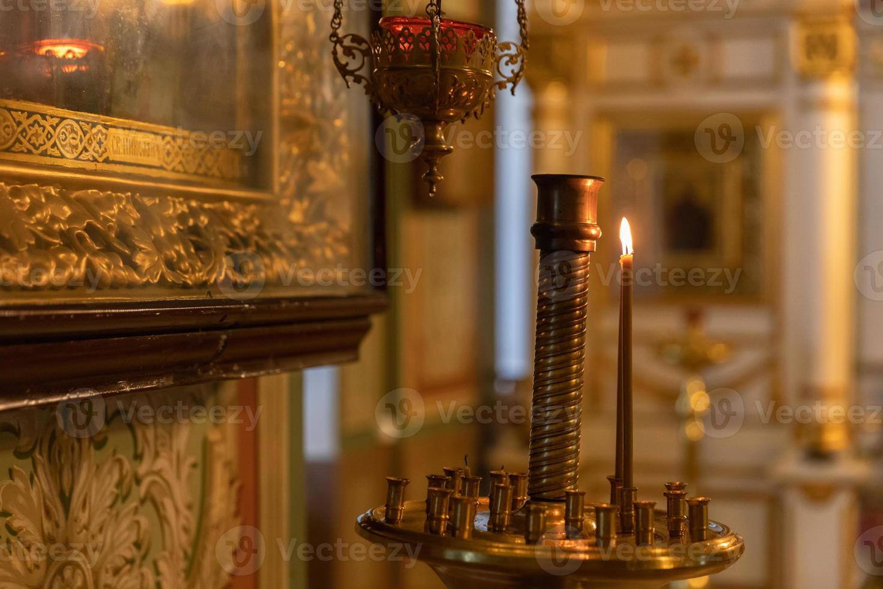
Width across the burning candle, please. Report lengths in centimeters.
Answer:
0.7 cm
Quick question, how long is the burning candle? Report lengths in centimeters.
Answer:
18.5 cm
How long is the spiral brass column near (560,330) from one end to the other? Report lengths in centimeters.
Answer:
22.5 cm
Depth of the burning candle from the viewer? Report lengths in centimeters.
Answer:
117.2 cm
